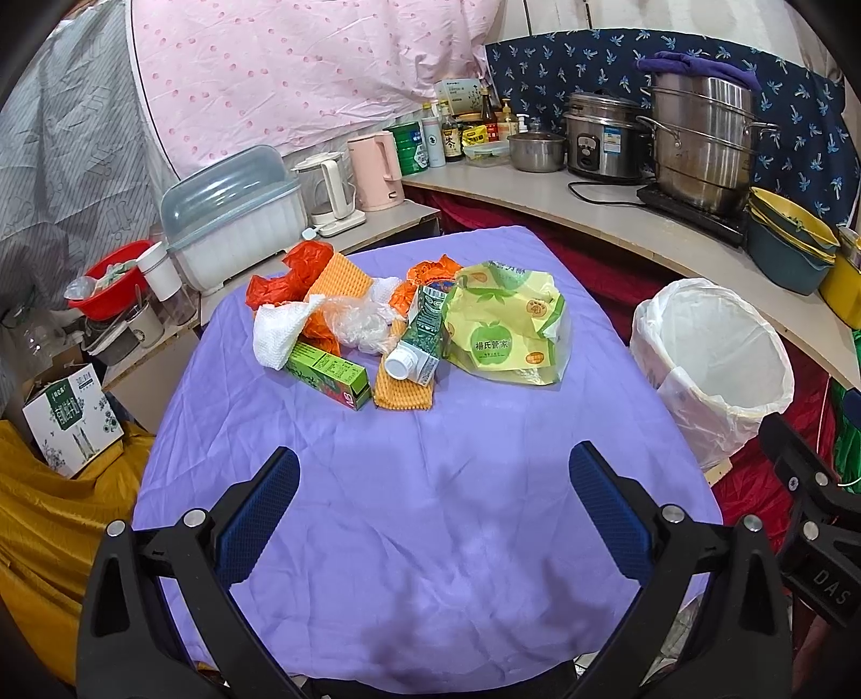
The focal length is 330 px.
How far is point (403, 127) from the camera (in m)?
0.93
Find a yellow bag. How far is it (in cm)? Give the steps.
Location: (506, 321)
Edges: (500, 380), (514, 267)
Size in pixels = √((514 - 500)² + (380 - 267)²) = 114 px
True size ≈ 12.9 cm
Distance from the camera = focal length · true size / size in pixels = 330 · 12.9 / 114 = 37.3 cm
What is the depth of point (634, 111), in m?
0.60
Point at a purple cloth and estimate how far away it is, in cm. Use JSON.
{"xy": [435, 554], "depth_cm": 23.6}
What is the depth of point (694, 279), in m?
0.38
